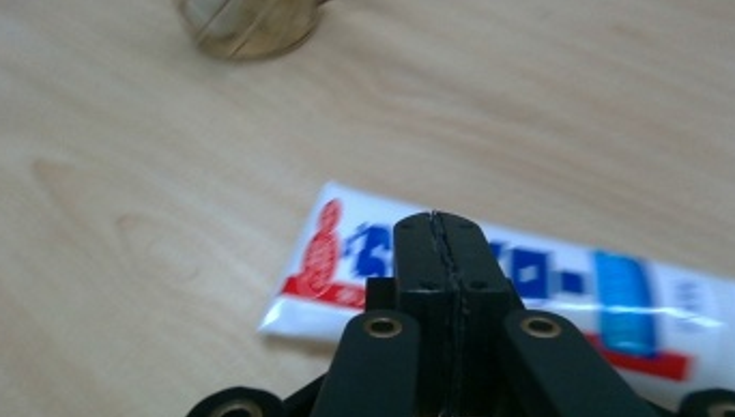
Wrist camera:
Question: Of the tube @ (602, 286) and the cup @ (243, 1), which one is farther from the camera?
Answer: cup

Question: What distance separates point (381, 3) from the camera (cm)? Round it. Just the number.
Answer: 26

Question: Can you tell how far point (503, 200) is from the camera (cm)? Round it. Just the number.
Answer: 18

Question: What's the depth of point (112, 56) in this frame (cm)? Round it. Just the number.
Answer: 25

